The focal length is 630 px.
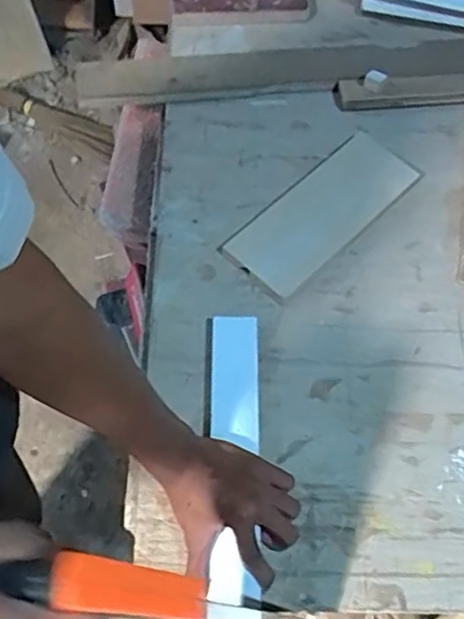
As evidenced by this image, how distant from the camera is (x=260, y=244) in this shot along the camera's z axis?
2.413 ft

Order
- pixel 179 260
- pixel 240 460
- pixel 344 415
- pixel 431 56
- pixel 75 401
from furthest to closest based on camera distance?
1. pixel 431 56
2. pixel 179 260
3. pixel 344 415
4. pixel 240 460
5. pixel 75 401

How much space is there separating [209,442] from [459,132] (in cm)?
51.5

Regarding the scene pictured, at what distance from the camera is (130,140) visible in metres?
0.90

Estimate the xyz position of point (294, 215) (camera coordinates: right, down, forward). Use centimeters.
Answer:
(7.6, -11.2, 75.3)

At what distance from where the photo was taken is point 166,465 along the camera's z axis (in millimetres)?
536

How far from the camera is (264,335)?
0.69 meters

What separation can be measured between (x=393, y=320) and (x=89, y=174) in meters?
1.16

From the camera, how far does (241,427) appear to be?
2.049 feet

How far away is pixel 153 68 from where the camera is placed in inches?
33.12

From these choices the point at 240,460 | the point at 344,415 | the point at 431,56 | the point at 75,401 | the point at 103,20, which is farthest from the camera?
the point at 103,20

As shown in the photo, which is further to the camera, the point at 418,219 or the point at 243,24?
the point at 243,24

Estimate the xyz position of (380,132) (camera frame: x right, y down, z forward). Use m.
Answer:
(0.188, -0.222, 0.796)

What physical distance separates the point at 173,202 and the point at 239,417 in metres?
0.28

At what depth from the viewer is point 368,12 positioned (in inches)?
35.05

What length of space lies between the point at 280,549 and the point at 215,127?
51.8cm

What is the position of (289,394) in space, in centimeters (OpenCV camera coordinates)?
(6.1, 9.0, 65.6)

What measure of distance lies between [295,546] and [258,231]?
1.159ft

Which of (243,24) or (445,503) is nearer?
(445,503)

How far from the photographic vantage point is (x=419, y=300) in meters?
0.71

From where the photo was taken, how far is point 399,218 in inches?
29.50

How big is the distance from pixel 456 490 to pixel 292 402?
182mm

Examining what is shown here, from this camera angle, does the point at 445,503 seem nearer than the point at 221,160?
Yes
